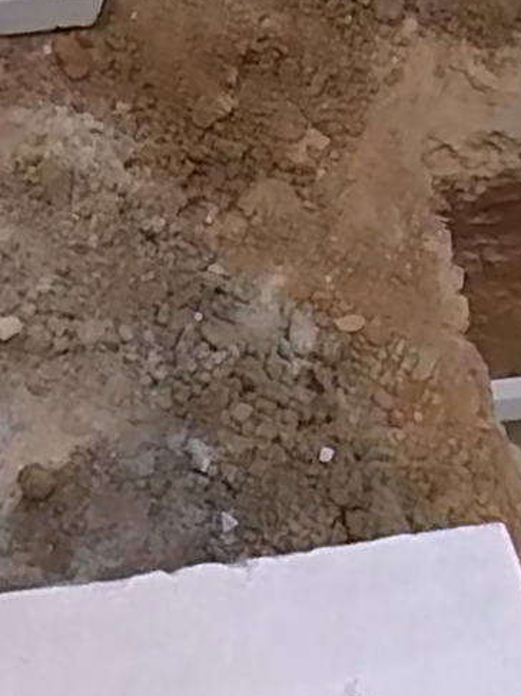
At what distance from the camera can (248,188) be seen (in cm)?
162.8

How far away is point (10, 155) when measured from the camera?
1.41m

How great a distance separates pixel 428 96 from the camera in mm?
1823

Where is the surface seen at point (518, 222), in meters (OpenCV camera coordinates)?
(0.599, -0.298, 2.105)

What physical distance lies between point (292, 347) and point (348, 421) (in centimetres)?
14.9

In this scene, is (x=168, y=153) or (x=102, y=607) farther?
(x=168, y=153)

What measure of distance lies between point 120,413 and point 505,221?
119.8 centimetres

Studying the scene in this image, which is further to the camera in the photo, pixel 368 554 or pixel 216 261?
pixel 216 261

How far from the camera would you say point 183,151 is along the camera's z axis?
1565mm

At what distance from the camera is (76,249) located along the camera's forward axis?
1364mm

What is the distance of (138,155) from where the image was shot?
152.2cm

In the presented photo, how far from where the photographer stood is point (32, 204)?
1.36 meters

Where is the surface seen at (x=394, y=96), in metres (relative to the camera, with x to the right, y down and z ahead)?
(0.263, -0.498, 1.744)

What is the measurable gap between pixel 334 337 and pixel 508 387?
1.37 m

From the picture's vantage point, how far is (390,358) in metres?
1.51

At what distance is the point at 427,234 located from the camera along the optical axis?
5.646ft

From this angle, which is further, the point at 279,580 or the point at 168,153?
the point at 168,153

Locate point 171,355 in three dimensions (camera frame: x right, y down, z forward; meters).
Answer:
(-0.132, 0.007, 1.338)

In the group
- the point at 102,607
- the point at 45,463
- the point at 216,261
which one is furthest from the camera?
the point at 216,261

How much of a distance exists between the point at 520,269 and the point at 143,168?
1151mm

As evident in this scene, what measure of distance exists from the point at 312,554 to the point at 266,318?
0.99m

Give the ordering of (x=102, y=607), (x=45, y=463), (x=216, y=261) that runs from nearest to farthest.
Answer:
1. (x=102, y=607)
2. (x=45, y=463)
3. (x=216, y=261)

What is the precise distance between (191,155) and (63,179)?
0.27 m
